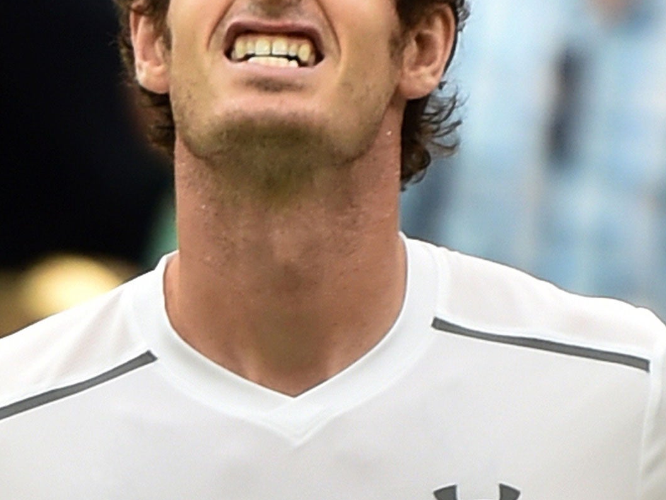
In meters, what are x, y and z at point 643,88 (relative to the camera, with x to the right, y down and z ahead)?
(0.66, -0.34, 12.33)

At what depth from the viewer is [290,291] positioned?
22.2 feet

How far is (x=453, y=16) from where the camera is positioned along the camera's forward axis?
286 inches

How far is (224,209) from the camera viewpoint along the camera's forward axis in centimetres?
675

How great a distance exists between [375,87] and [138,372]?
431 mm

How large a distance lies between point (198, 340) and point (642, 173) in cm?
556

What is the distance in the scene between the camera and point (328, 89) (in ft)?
21.7

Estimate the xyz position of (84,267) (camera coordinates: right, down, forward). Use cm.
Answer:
(-62, 4, 1443)

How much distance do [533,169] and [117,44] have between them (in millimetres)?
4245

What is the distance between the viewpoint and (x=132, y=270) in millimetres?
14689

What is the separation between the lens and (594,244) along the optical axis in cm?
1224

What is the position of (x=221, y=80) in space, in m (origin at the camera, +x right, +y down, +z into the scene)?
(-0.13, -0.19, 6.61)

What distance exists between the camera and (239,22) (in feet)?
21.7

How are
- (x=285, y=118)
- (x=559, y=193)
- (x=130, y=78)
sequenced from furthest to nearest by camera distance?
(x=559, y=193), (x=130, y=78), (x=285, y=118)

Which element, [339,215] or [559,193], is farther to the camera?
[559,193]

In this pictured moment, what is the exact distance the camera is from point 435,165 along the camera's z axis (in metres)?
11.9

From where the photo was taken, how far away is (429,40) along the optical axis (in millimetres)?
7172

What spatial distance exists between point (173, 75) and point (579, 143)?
18.2ft

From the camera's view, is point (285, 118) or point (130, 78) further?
point (130, 78)

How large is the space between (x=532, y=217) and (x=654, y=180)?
0.94ft

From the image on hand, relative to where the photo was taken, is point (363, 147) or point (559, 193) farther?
point (559, 193)

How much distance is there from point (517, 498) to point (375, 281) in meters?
0.38

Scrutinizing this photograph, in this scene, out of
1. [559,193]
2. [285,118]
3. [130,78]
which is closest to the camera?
[285,118]
